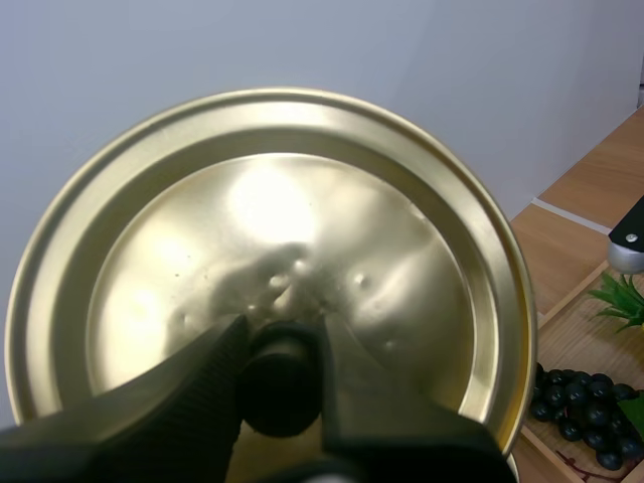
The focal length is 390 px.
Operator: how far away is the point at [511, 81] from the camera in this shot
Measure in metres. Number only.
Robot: 0.48
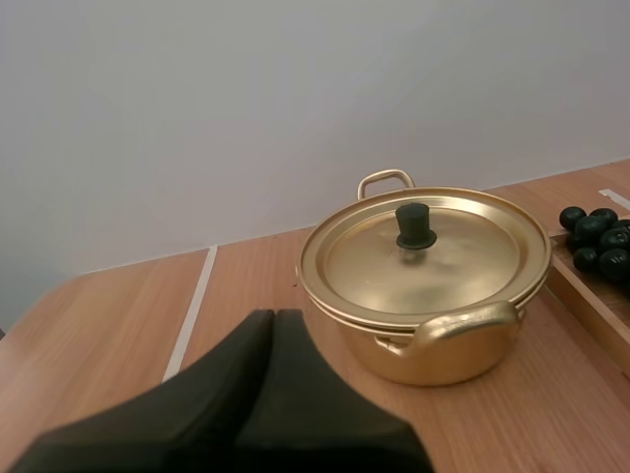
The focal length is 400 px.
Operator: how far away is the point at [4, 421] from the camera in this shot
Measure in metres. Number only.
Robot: 0.33
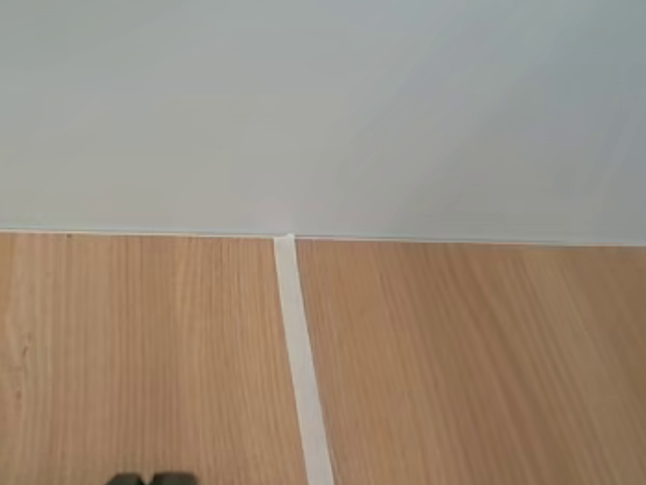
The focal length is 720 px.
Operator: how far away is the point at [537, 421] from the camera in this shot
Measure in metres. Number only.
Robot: 0.36
